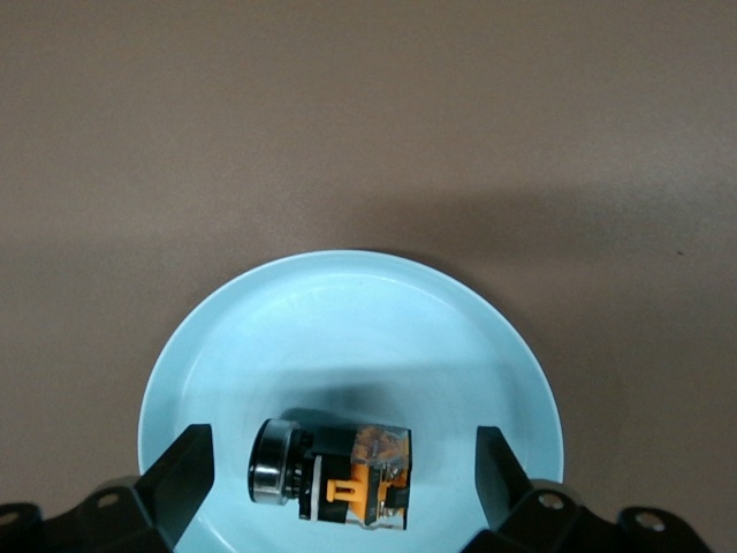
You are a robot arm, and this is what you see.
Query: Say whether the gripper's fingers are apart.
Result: Yes, the two fingers are apart.
Query: how far away is the orange switch at (334,476) from the camera in this shot
Round it.
Result: 18 cm
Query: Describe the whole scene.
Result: A round, light blue plate sits on a plain brownish surface, with its lower part cut off by the photo's edge. On it lies a cylindrical electrical part with a black end, an orange section and a clear cover. A black gripper finger reaches in from each side at the bottom.
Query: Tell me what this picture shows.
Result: A black and orange switch-like electrical part lies on a light blue plate between two black gripper fingers.
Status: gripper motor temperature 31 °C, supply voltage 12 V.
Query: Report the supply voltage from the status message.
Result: 12 V
